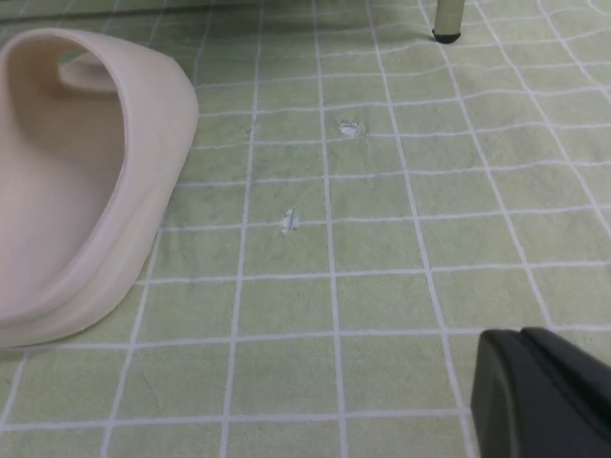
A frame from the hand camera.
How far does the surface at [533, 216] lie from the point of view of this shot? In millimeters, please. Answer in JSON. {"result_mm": 327}
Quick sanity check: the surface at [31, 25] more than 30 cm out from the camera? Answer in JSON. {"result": true}
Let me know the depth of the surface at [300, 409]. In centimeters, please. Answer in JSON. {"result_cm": 24.9}
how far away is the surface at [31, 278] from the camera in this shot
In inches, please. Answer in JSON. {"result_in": 11.2}
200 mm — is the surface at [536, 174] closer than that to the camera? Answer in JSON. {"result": false}
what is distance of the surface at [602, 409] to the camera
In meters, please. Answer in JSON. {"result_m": 0.075}
